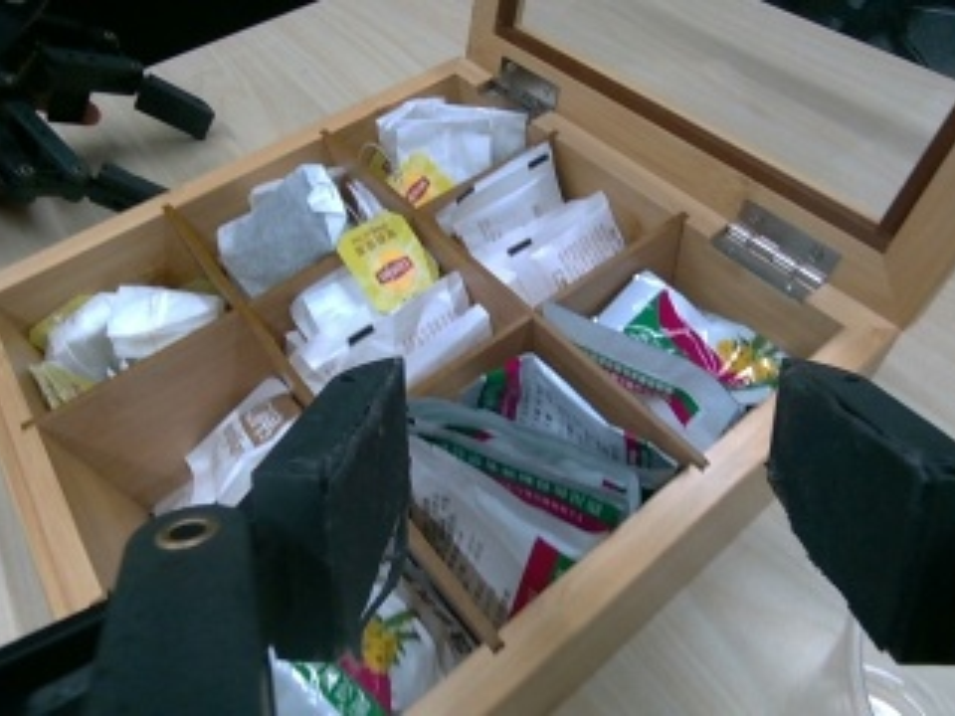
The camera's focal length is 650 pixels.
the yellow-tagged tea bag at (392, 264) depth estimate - 233 mm
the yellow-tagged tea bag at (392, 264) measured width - 25 mm
